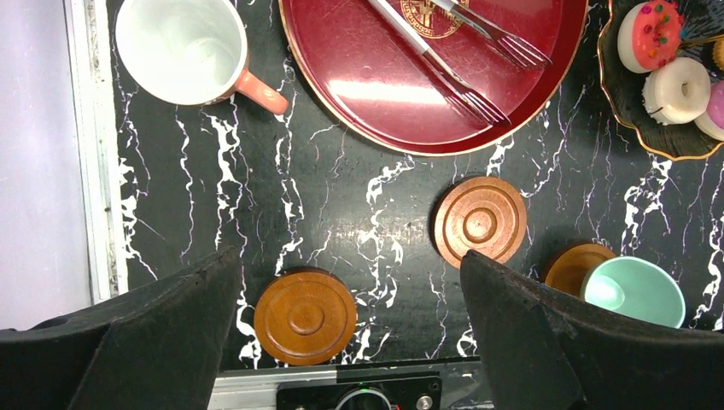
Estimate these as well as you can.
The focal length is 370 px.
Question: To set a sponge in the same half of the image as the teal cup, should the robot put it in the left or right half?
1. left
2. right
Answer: 2. right

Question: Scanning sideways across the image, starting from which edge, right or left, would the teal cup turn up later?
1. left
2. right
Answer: 1. left

